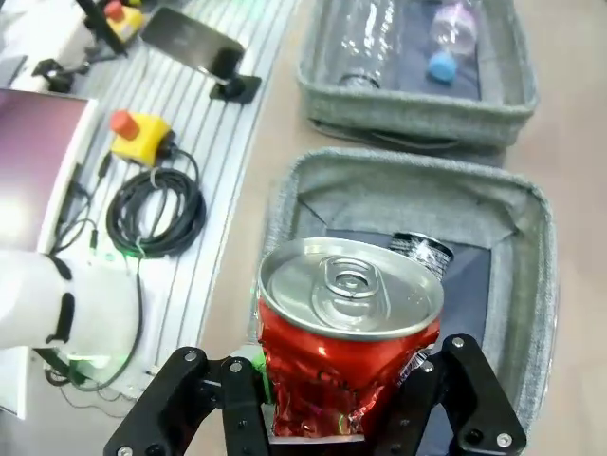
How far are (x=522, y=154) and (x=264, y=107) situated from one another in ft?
0.965

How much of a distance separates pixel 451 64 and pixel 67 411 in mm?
799

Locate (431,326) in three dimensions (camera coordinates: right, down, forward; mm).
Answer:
(39, 28, 98)

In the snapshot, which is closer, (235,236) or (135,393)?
(235,236)

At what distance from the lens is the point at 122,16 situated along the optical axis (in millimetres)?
575

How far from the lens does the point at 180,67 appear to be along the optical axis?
561 mm

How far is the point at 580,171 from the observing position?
0.303 metres

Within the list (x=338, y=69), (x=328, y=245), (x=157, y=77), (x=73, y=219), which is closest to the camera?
(x=328, y=245)

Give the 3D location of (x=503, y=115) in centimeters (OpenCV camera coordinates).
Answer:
(16.2, -9.8, 23.6)

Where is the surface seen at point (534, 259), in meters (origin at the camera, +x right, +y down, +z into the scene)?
(0.196, 0.021, 0.247)

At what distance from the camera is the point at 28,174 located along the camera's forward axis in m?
0.454

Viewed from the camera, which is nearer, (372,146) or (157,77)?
(372,146)

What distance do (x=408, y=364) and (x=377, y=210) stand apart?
0.740ft

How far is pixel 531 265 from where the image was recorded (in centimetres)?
25.2

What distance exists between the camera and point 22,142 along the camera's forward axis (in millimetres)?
463

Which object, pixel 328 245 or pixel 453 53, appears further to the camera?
pixel 453 53

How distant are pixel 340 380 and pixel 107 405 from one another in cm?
53.4

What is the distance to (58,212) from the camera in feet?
1.575

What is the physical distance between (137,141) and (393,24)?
395 millimetres

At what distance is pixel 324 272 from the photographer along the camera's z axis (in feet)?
0.384

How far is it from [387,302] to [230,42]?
1.662ft

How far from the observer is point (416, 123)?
275mm

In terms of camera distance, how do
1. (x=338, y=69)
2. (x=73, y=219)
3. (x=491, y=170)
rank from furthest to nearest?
(x=73, y=219) > (x=338, y=69) > (x=491, y=170)
